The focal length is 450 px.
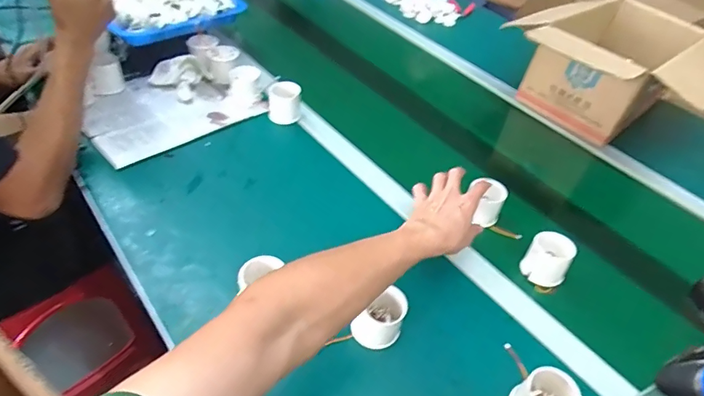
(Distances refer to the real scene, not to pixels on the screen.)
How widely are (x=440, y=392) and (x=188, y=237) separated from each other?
36.1 centimetres

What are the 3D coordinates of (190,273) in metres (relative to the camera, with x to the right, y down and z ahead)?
(-0.198, 0.093, 0.548)

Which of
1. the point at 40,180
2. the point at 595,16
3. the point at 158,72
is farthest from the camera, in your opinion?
the point at 595,16

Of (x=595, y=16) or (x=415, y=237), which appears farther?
(x=595, y=16)

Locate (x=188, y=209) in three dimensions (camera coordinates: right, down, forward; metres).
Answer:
(-0.221, 0.015, 0.607)

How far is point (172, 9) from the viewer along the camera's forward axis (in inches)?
30.24

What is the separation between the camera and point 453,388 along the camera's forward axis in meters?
0.48

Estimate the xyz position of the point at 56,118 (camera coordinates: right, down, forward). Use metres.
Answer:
(-0.407, -0.109, 0.616)

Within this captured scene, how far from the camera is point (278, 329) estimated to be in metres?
0.33

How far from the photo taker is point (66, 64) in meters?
0.63

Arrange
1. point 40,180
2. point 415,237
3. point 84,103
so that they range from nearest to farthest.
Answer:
point 415,237
point 40,180
point 84,103

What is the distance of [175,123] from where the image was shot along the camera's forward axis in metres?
0.72

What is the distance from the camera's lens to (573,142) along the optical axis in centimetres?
88.1

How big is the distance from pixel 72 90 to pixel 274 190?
0.32 metres

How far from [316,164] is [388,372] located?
1.155ft

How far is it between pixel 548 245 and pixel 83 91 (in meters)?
0.69

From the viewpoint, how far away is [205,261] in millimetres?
565

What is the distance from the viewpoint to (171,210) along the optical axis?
606 millimetres

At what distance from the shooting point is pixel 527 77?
873mm

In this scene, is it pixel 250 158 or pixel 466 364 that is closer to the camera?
pixel 466 364

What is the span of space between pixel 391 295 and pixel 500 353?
0.476ft

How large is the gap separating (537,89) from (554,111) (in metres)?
0.06

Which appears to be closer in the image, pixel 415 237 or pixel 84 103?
pixel 415 237
